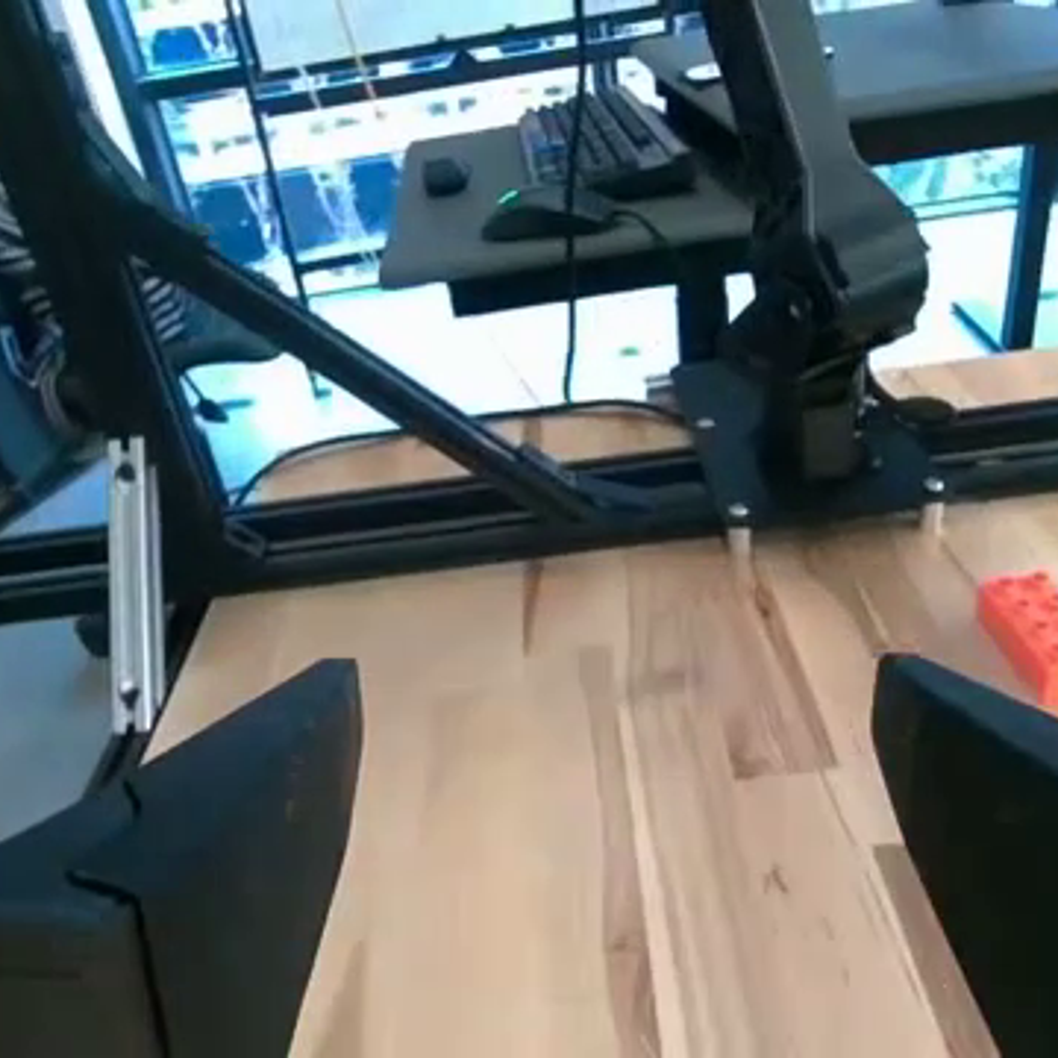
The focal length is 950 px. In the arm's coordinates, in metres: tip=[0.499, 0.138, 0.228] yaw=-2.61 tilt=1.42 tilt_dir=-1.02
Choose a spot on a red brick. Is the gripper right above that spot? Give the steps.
Red brick: pixel (1050, 639)
Going straight down, the gripper lands: below the image
Error right in the image ≈ 0.183 m
Error up in the image ≈ 0.248 m
Image right, in the arm's axes = (cos(yaw), sin(yaw)) = (cos(-2.61), sin(-2.61)) = (-0.862, -0.507)
Image up, in the arm's axes = (-sin(yaw), cos(yaw)) = (0.507, -0.862)
Move = error right × image right + error up × image up = 0.183 × (-0.862, -0.507) + 0.248 × (0.507, -0.862) = (-0.032, -0.307) m
Goal = tip + move = (0.499, 0.138) + (-0.032, -0.307) = (0.467, -0.169) m
Length of the move = √((-0.032)² + (-0.307)²) = 0.309 m
Lined up (within 0.02 m)? 0.309 ≥ 0.02, so no
